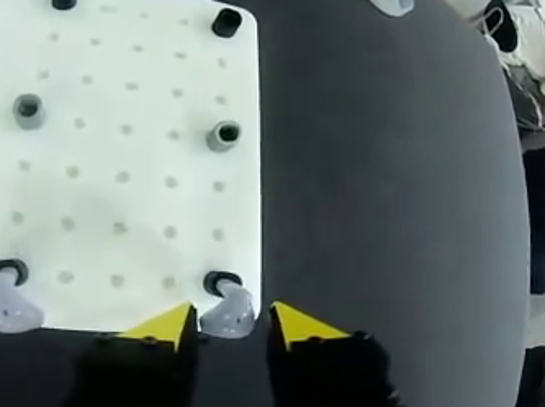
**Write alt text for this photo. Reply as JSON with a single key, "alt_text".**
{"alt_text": "View from above of a gripper with yellow-tipped fingers around a small white object at the corner of a white board on a dark table."}

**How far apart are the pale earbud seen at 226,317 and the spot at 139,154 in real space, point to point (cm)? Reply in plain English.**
Around 7.2 centimetres.

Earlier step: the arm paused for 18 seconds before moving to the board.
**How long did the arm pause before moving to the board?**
18 seconds

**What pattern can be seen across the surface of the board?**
It has a grid of small grey dots that look like holes.

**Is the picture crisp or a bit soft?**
A bit soft

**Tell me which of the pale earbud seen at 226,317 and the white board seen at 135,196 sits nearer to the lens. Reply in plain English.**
The closer one is the pale earbud.

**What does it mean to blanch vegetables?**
Boil them briefly, then cool them quickly in ice water

